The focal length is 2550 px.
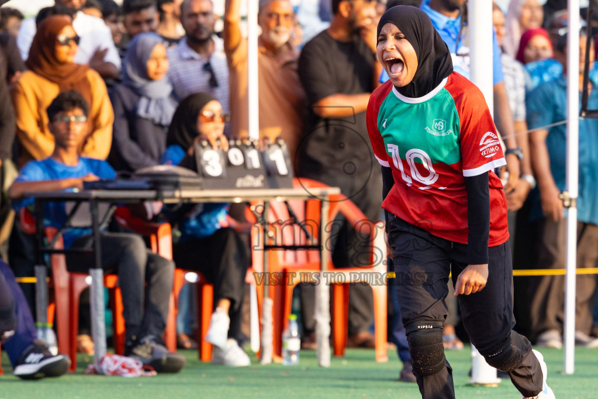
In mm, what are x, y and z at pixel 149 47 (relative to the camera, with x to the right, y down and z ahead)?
(-1274, -1291, 21742)

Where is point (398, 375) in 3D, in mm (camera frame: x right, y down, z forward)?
(731, 1293, 18773)

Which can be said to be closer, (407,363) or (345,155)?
(407,363)

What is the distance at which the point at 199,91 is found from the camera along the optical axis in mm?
22799

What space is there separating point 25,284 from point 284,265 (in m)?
2.25

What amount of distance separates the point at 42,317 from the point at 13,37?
179 inches

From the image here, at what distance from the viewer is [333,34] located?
68.6 feet

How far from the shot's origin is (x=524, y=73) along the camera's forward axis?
22.3 metres

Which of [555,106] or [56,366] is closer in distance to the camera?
[56,366]

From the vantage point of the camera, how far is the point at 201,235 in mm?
20642

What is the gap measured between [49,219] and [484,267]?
9.14 meters

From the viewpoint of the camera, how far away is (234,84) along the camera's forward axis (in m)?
21.8

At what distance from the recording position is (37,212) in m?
19.1

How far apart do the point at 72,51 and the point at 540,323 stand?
16.6 feet

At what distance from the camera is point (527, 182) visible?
71.7 ft

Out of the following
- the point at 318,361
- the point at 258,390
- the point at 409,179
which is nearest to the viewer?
the point at 409,179

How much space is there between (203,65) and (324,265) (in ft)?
11.8

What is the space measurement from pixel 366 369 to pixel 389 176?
8056mm

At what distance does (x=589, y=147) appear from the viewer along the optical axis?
2297 cm

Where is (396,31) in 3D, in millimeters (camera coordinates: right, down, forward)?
(419, -719, 10947)

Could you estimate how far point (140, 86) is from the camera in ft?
72.0

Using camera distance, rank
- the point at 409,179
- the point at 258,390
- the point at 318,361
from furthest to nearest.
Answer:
the point at 318,361 → the point at 258,390 → the point at 409,179

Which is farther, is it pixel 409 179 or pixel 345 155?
pixel 345 155
